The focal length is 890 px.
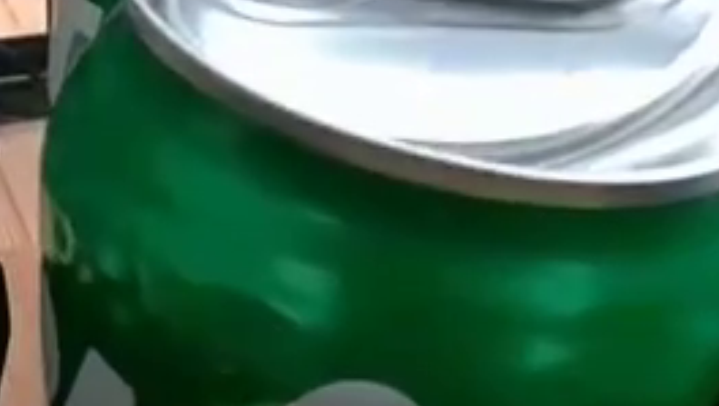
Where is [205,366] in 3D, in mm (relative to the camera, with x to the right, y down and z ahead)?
(-11, 12, 63)

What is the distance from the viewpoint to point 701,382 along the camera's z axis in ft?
0.231

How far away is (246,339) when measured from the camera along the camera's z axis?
0.061 m

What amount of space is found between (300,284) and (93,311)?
0.020m

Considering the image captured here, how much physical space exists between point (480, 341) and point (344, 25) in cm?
2.6

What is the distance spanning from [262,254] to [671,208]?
0.029 m

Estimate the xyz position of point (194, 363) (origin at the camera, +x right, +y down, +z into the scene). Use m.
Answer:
(-0.012, 0.012, 0.064)

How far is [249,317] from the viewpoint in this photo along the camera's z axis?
61 mm

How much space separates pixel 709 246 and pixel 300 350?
3.1 cm

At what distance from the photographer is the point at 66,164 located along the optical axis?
0.235 ft

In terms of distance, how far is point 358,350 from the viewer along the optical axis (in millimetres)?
60

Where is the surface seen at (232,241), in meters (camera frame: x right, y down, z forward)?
(-0.009, 0.003, 0.061)

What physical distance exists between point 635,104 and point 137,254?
0.124 ft

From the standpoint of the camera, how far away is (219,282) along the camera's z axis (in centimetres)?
6.2

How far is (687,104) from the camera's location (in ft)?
0.220

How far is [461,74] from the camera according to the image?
65 millimetres

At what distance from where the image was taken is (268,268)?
0.061 m

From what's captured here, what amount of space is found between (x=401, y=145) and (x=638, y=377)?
0.079 ft
